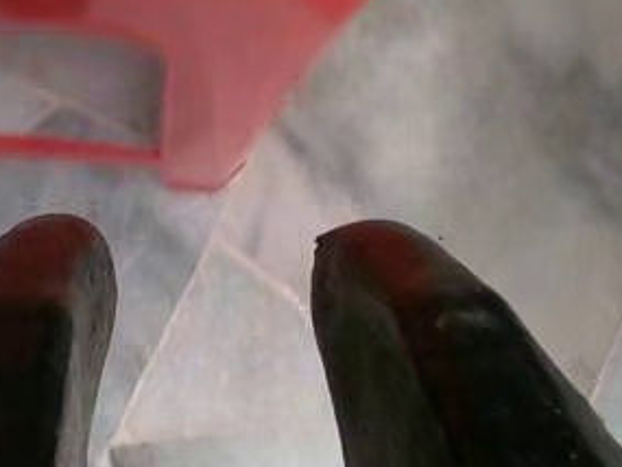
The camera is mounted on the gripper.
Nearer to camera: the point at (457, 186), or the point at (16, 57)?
point at (16, 57)
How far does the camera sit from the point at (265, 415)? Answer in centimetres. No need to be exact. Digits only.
65
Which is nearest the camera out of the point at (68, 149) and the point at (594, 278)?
point at (68, 149)
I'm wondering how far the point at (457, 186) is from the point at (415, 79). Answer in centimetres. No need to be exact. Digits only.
9
